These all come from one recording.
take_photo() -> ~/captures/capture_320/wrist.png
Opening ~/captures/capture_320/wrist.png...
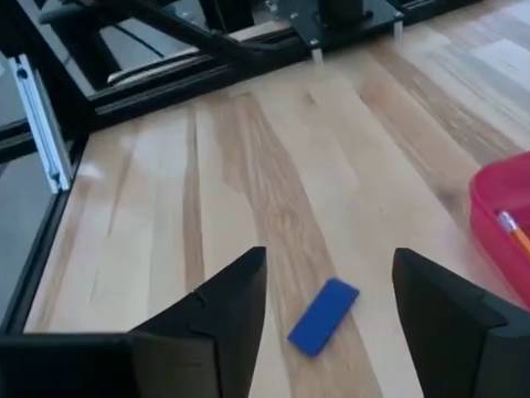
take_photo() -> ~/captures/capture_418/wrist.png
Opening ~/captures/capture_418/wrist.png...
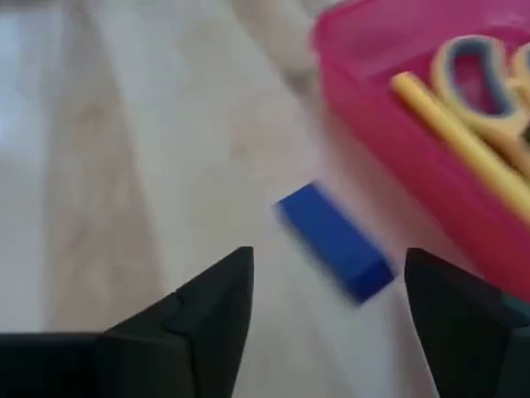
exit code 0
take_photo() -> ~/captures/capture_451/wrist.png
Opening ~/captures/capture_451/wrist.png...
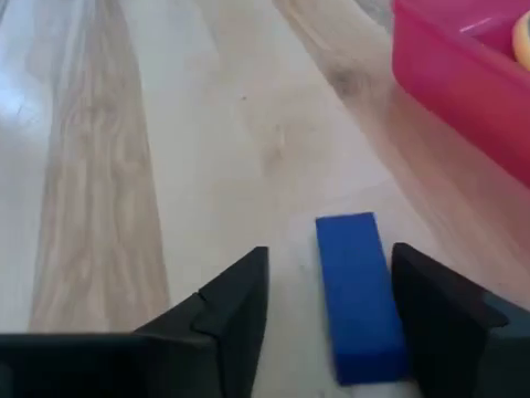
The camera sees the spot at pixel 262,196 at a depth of 4.9 inches.
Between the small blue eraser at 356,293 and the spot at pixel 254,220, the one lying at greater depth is the spot at pixel 254,220.
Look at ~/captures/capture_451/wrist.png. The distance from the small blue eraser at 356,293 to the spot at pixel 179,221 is 2.6 inches.
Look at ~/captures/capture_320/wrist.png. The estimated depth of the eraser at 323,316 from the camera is 8.5 inches.
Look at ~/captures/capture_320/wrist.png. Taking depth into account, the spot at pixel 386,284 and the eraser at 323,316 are 1.8 inches apart.
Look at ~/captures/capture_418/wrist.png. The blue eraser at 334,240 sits 5.4 inches from the camera.
